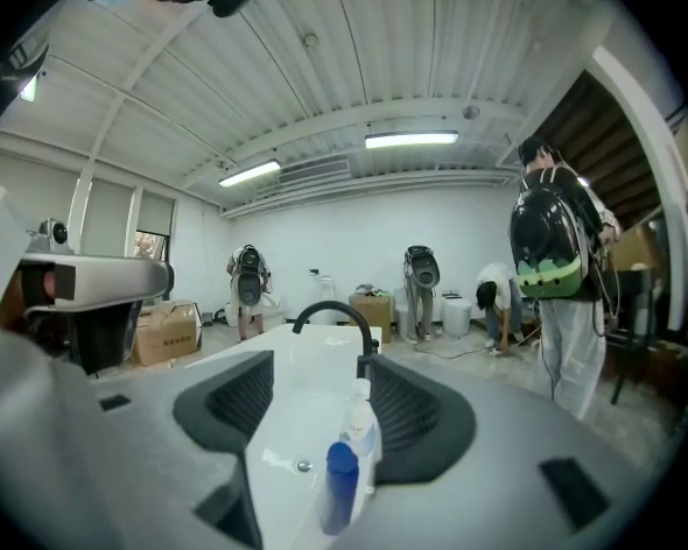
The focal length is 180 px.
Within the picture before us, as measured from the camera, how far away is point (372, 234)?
3006 millimetres

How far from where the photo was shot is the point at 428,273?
2012 mm

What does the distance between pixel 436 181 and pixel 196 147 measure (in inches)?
146.15

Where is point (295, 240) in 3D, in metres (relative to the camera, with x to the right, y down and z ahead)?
(-0.928, -0.665, 3.262)

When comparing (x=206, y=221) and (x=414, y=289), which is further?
(x=206, y=221)

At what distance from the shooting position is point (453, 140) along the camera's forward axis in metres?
1.626

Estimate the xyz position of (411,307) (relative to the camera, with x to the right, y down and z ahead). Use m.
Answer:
(0.907, 0.433, 2.314)

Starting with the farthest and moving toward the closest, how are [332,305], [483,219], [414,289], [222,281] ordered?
[222,281] → [483,219] → [414,289] → [332,305]

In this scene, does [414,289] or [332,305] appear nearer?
[332,305]

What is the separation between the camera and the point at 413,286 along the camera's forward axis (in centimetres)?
220.7

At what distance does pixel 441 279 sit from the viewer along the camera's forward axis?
2806mm

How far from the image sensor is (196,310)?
171.7 centimetres

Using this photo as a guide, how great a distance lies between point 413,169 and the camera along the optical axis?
2.797 meters

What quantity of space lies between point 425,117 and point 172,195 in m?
4.129

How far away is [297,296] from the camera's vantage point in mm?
3263

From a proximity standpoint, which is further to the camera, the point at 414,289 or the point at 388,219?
the point at 388,219

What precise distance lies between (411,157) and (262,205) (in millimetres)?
2765

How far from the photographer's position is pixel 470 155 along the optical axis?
2.237m

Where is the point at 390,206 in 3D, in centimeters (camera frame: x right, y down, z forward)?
(82.0, -118.6, 293.9)

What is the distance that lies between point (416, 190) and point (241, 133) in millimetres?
2847

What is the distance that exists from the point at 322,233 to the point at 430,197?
2.046 metres

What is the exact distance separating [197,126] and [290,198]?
1.861m

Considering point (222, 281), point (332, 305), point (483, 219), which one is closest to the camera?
point (332, 305)
